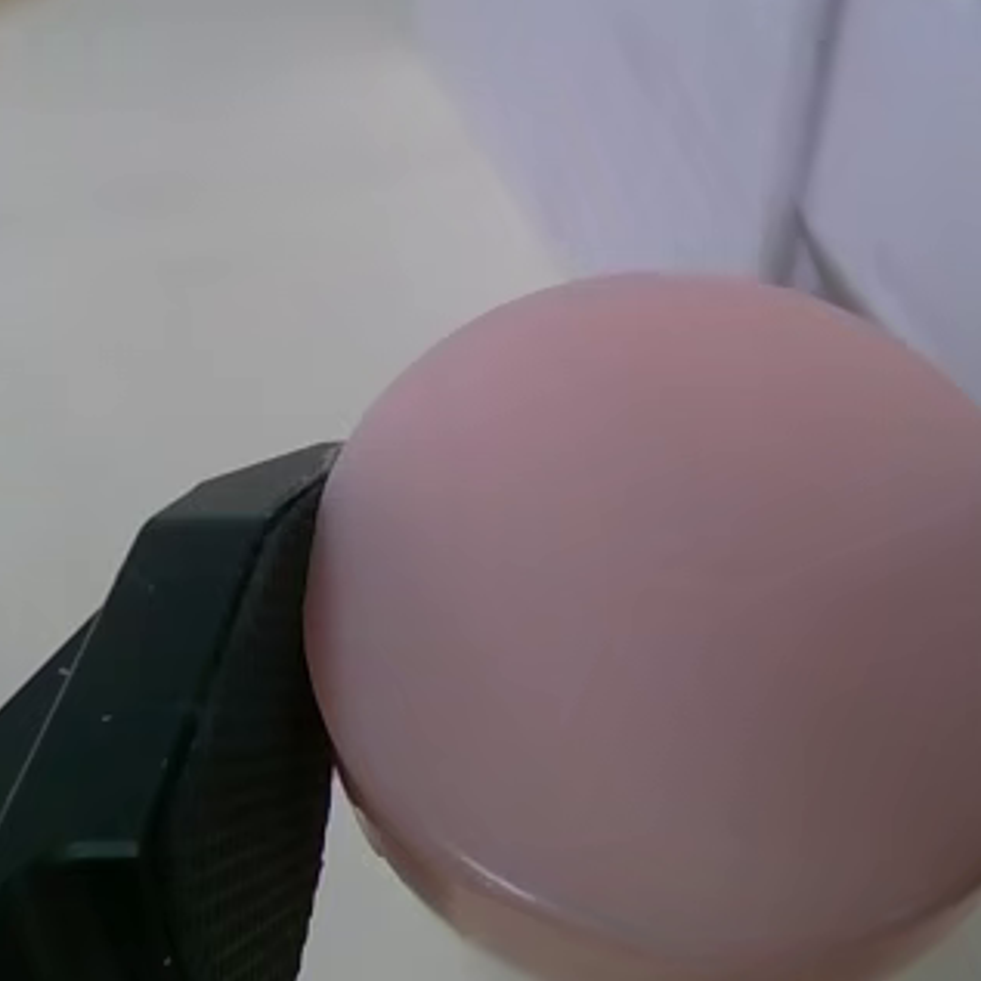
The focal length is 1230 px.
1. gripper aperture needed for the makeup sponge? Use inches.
approx. 2.1 in
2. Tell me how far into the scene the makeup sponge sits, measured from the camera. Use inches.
approx. 3.1 in
